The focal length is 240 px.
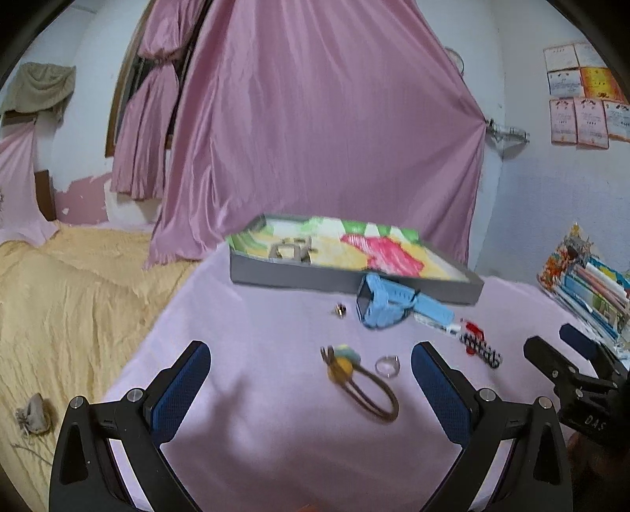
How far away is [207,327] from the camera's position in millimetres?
191

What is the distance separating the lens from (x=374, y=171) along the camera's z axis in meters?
1.028

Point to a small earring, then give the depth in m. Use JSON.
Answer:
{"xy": [340, 310], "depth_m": 0.241}

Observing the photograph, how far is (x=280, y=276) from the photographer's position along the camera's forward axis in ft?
0.864

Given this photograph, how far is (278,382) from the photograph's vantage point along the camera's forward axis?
0.507ft

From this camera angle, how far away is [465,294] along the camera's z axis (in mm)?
287

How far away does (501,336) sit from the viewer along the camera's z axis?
23.5cm

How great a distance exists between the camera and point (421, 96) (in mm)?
870

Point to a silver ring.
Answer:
(388,365)

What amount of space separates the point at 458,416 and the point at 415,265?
38.3cm

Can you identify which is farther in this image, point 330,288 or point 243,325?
point 330,288

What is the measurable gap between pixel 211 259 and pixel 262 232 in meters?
0.145

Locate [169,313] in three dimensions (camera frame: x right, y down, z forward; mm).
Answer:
(-130, 35, 193)

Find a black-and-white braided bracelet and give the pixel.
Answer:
[482,350]

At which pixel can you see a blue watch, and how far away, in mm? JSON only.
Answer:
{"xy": [384, 305], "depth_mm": 212}

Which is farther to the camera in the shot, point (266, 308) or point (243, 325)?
point (266, 308)

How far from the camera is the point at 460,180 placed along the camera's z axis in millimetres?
1022

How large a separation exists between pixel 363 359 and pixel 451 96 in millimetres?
1370

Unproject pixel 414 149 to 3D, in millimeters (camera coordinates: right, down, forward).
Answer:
(498, -610, 988)

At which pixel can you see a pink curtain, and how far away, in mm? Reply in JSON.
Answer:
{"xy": [315, 117], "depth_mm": 928}

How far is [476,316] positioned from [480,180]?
51.39 inches

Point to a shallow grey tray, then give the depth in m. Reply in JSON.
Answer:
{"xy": [315, 277], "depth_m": 0.265}

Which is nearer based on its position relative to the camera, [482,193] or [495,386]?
[495,386]
